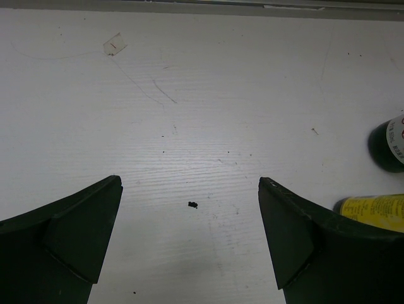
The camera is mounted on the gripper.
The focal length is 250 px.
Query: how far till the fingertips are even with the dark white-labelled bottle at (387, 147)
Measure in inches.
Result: 4.1 in
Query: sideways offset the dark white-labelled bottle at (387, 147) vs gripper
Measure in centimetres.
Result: right 22.2 cm
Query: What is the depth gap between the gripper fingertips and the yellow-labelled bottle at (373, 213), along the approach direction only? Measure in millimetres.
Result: 21 mm
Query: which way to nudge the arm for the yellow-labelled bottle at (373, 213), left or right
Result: right
